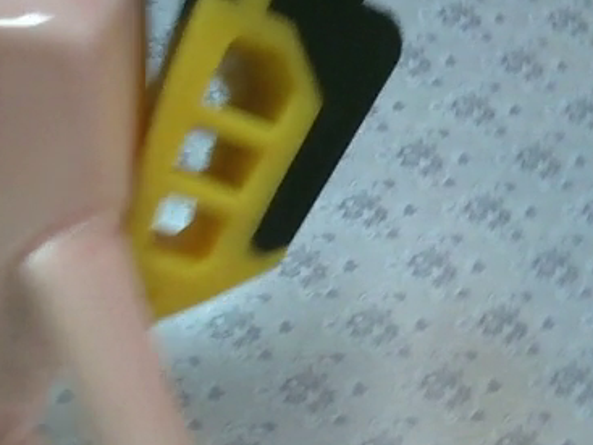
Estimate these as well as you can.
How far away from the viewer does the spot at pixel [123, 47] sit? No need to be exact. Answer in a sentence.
From the viewpoint of this photo, the spot at pixel [123, 47] is 8 centimetres away.

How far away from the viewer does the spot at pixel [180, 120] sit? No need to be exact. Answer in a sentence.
From the viewpoint of this photo, the spot at pixel [180, 120] is 9 centimetres away.

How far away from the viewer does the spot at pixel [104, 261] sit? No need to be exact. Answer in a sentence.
From the viewpoint of this photo, the spot at pixel [104, 261] is 9 centimetres away.

